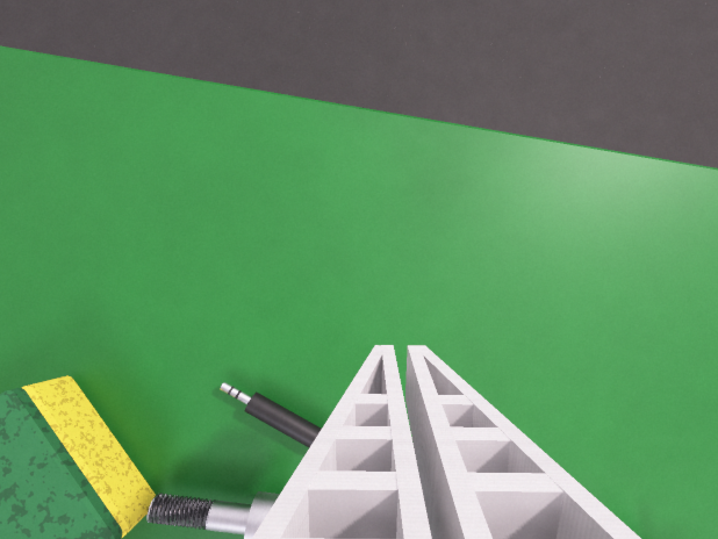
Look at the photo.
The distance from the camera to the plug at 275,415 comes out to 14.4 cm.
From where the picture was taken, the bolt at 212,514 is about 13.6 cm away.
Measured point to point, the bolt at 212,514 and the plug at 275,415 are 4.1 cm apart.
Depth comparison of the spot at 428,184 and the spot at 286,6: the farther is the spot at 286,6.
